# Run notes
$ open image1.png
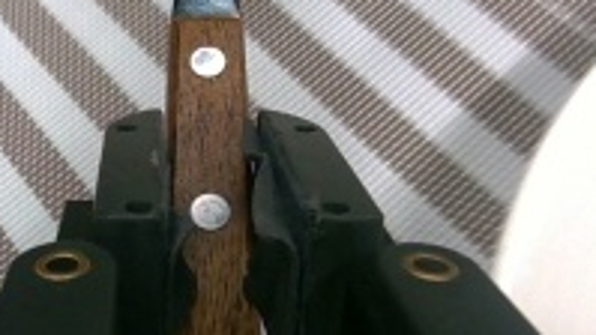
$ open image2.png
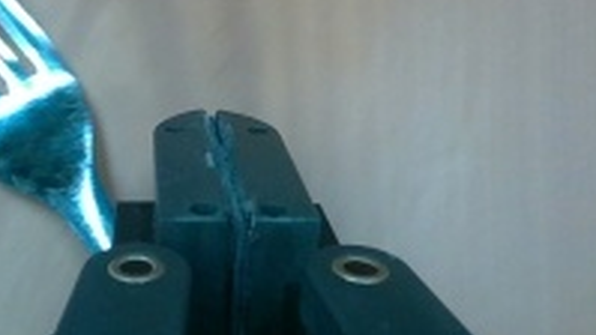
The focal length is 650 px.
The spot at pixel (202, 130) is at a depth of one hundred seven millimetres.
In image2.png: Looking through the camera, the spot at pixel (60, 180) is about one hundred eleven millimetres away.
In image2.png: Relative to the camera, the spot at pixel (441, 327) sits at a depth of seventy millimetres.
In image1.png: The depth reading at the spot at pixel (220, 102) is one hundred twenty-one millimetres.
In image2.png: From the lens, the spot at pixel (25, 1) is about one hundred twenty-three millimetres away.
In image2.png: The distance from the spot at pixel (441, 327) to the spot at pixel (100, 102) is seventy-five millimetres.
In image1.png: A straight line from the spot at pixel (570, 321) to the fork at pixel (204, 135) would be sixty-seven millimetres long.
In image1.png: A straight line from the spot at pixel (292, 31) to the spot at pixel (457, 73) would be forty-one millimetres long.
